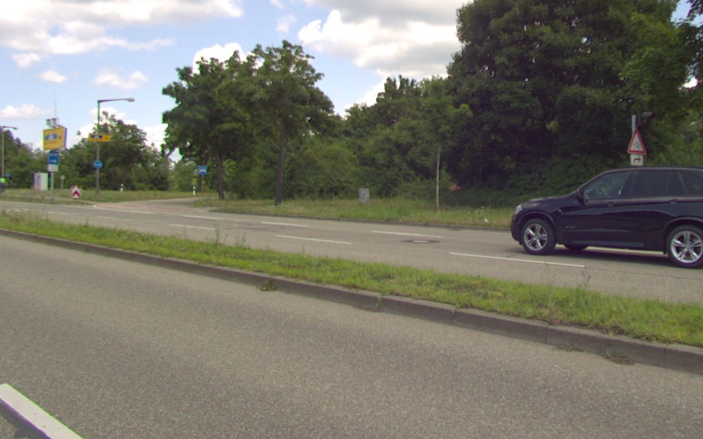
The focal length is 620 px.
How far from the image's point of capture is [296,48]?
33.3m

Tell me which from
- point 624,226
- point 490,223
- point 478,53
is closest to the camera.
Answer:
point 624,226

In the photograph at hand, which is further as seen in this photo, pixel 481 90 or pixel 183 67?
pixel 183 67

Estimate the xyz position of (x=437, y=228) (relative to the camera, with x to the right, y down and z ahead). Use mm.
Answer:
(3073, 302, 21725)

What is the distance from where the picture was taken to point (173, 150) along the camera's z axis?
2969 inches

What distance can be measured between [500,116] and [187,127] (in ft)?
97.1

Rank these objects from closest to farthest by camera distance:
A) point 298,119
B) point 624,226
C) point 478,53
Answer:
1. point 624,226
2. point 478,53
3. point 298,119

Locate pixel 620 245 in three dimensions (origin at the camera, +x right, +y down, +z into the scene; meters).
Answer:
(4.91, 0.47, 10.92)

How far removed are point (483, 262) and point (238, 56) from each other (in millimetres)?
25353

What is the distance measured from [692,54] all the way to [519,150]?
11851mm

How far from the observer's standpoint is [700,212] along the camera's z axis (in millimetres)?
9848

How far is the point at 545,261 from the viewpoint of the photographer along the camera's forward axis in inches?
440

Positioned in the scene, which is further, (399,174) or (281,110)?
(399,174)

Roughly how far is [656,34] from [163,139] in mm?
64702

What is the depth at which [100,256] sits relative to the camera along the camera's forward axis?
11865 mm

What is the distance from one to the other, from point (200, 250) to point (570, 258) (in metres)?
6.78

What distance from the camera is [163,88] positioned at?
50.7m

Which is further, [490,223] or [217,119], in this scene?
[217,119]

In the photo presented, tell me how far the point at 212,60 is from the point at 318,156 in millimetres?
15790

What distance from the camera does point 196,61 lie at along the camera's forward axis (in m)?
51.3

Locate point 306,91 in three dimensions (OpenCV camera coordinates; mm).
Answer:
(-2256, -6355, 31460)

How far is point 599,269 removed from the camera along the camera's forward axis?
995 centimetres

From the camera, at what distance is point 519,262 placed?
11.0 meters
